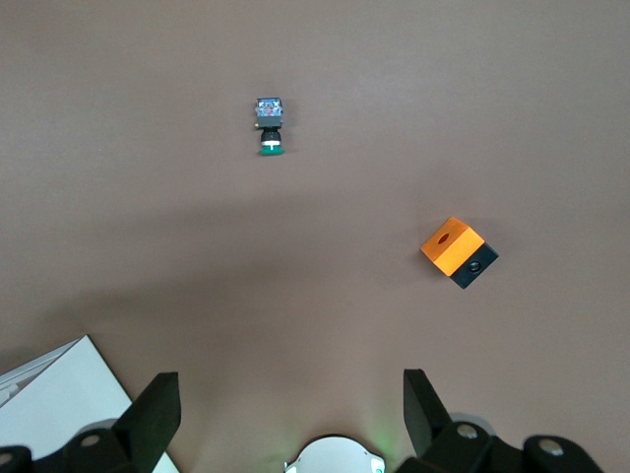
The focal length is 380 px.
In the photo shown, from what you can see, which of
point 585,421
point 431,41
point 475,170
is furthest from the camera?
point 585,421

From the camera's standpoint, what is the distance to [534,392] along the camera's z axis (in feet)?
2.251

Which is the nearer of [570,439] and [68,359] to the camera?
[68,359]

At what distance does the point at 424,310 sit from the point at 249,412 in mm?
369

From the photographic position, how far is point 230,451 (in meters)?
0.722

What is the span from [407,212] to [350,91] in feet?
0.665

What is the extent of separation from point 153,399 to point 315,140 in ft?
1.620

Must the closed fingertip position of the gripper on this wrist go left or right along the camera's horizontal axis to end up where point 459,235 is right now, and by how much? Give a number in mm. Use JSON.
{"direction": "right", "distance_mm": 212}

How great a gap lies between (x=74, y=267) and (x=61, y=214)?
9.0 cm

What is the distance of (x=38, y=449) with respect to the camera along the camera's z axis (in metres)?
0.484

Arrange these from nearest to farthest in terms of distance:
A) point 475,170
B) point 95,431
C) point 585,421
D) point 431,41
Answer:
point 95,431 → point 431,41 → point 475,170 → point 585,421

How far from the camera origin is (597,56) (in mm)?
542

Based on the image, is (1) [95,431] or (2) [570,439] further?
(2) [570,439]

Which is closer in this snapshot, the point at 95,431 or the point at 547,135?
the point at 95,431

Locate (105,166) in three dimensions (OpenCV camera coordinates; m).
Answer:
(-0.328, -0.112, 0.586)

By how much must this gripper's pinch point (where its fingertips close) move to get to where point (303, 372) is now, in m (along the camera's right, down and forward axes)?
(-0.014, 0.181, 0.514)

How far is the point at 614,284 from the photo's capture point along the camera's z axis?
63.1cm

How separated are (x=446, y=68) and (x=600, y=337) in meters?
0.530

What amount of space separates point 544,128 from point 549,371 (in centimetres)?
42.2

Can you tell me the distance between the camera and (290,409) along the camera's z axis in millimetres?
697

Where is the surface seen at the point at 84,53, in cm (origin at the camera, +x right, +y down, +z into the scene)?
(-33.7, -26.6, 54.5)

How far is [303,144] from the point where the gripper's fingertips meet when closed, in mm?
460

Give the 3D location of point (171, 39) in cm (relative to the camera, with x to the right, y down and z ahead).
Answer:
(-20.8, -28.3, 54.0)

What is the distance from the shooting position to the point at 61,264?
627mm

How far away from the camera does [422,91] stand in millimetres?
556

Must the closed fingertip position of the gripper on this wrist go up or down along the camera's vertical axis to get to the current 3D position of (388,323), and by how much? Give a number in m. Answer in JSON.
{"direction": "down", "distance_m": 0.087}

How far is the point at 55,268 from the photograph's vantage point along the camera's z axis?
0.628 metres
